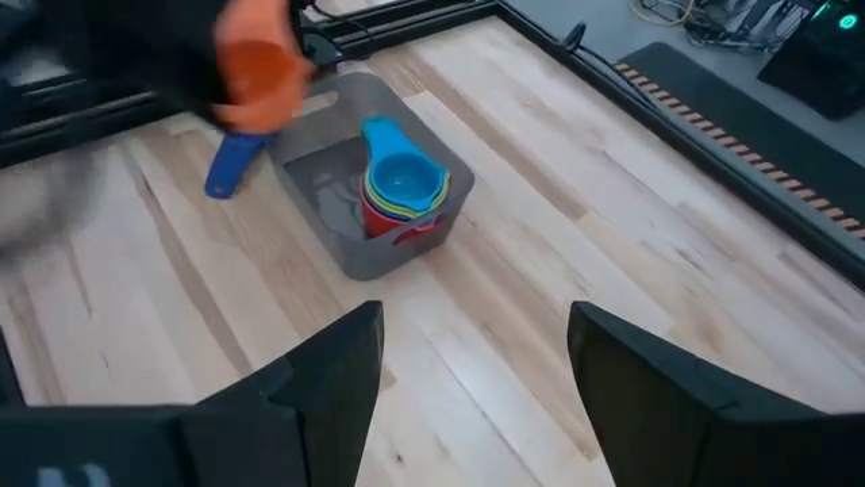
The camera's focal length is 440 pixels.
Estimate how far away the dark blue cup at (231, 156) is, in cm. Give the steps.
Real span ≈ 3.6 cm
Edge pixels: (219, 147), (247, 168)
Span in pixels = √((247 − 219)² + (168 − 147)²) = 35 px
Distance = focal length × real span / span in pixels = 440 × 3.6 / 35 = 45.3 cm
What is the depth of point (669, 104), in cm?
208.8
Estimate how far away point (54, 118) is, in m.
0.464
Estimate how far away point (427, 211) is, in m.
0.385
